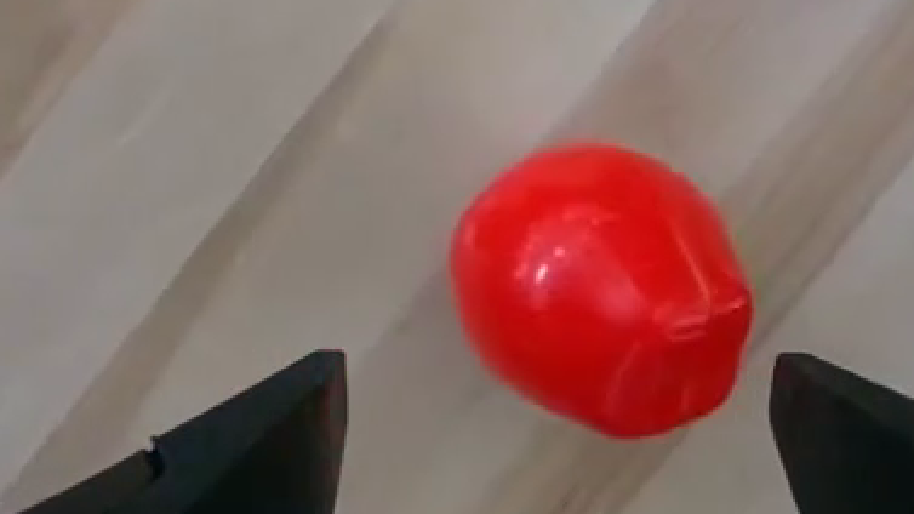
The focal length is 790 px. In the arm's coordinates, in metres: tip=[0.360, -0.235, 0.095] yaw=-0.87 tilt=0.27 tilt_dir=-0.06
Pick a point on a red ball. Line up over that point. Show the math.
Red ball: pixel (600, 289)
Where the gripper would land: (512, 324)
Gap right in the picture ≈ 0.014 m
Gap up in the picture ≈ 0.008 m
Picture right, in the arm's axes = (cos(yaw), sin(yaw)) = (cos(-0.87), sin(-0.87)) = (0.645, -0.764)
Picture up, in the arm's axes = (-sin(yaw), cos(yaw)) = (0.764, 0.645)
Move = gap right × picture right + gap up × picture up = 0.014 × (0.645, -0.764) + 0.008 × (0.764, 0.645) = (0.015, -0.006) m
Target = tip + move = (0.360, -0.235) + (0.015, -0.006) = (0.375, -0.241) m
Distance to move = √(0.015² + (-0.006)²) = 0.016 m
Lined up before moving (within 0.02 m)? 0.016 < 0.02, so yes
